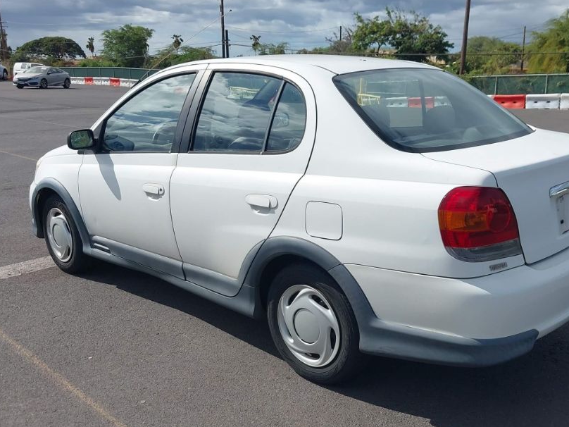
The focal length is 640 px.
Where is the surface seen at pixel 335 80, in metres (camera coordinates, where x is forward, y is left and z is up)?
(3.57, -0.28, 0.74)

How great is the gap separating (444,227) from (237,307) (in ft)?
4.89

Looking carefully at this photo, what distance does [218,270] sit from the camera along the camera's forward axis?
12.8 feet

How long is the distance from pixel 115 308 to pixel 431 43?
6158 centimetres

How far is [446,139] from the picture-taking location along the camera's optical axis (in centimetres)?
336

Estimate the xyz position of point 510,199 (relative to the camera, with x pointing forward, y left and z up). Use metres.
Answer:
(2.88, -1.03, 0.06)

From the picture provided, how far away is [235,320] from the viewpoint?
14.8 feet

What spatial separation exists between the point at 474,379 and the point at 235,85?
2.26 metres

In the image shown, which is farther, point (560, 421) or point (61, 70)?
point (61, 70)

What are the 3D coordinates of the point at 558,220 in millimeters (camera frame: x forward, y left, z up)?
(3144, -1370, -33)

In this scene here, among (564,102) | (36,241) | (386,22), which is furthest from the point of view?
(386,22)

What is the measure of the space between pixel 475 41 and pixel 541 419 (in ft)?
260

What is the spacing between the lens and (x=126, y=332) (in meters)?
4.31

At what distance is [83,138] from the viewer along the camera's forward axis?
480 centimetres

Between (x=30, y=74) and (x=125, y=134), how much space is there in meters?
41.5

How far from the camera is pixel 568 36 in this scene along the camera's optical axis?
167ft

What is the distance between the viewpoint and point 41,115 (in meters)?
22.2

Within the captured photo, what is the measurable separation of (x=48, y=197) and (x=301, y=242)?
10.0 feet

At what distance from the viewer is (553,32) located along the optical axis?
52.8 metres

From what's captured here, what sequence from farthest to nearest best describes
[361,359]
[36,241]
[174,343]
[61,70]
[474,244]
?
[61,70] → [36,241] → [174,343] → [361,359] → [474,244]

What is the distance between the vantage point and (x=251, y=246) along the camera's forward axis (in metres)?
3.62

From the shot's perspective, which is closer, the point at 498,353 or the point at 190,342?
the point at 498,353

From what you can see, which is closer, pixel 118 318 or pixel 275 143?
pixel 275 143
